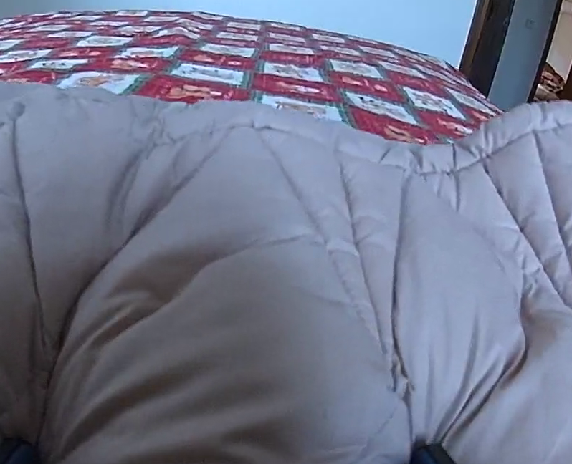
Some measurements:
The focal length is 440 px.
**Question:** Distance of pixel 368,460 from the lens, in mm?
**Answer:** The range from the camera to pixel 368,460 is 86 millimetres.

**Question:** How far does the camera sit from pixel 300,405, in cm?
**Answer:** The camera is separated from pixel 300,405 by 8.6 centimetres.

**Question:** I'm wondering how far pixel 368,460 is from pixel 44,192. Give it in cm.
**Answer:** The distance from pixel 44,192 to pixel 368,460 is 11.5 centimetres.

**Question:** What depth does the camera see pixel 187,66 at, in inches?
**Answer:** Seen from the camera, pixel 187,66 lies at a depth of 19.4 inches.

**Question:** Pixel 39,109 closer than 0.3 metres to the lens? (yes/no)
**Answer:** yes

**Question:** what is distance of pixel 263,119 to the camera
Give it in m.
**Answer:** Pixel 263,119 appears at a camera distance of 0.160 metres.

